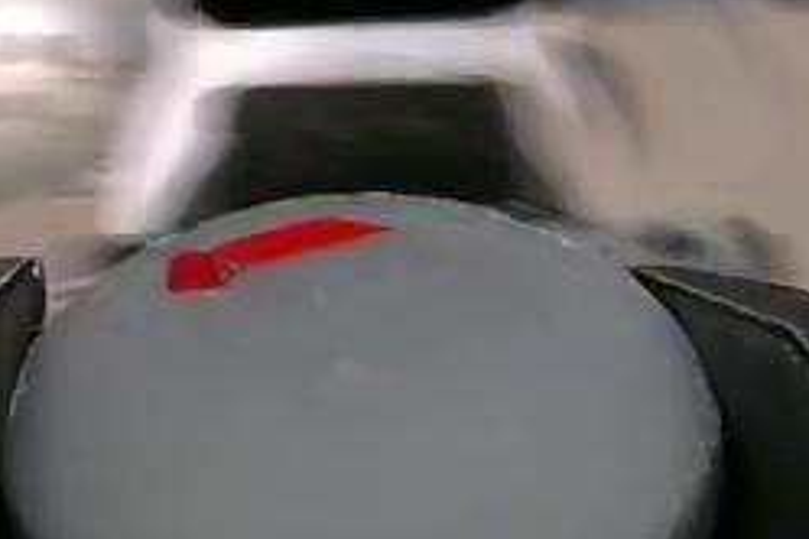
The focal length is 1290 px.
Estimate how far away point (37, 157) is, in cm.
25.5
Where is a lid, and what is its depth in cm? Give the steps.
Pixel: (362, 465)
Opposite edges: (8, 442), (709, 516)
Apparent span = √((709 − 8)² + (516 − 442)²) = 705 px
Real span ≈ 4.3 cm
Distance = focal length × real span ÷ apparent span = 1290 × 4.3 ÷ 705 = 7.9 cm
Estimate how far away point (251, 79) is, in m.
0.147
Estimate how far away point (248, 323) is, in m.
0.089
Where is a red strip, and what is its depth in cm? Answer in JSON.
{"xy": [209, 264], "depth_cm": 9.6}
